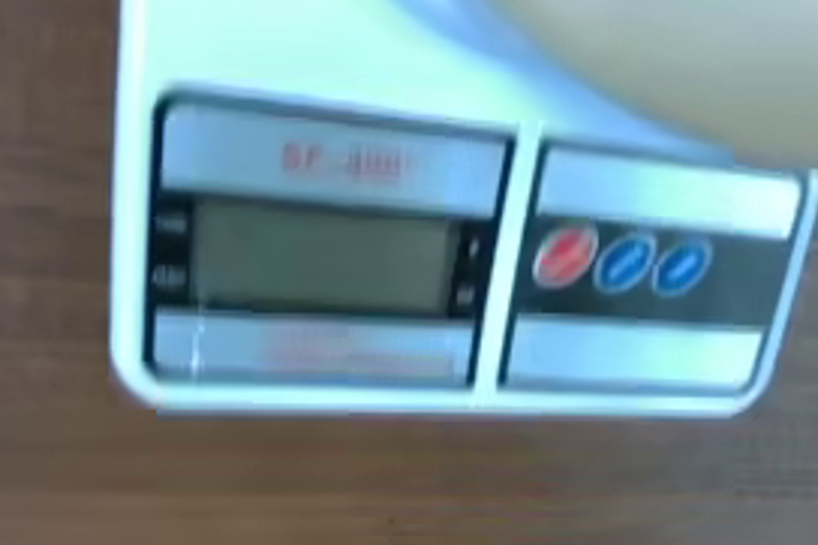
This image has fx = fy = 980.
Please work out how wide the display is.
2.0 cm
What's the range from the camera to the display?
18.8 cm
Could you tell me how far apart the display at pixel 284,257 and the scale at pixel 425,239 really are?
2.8 cm
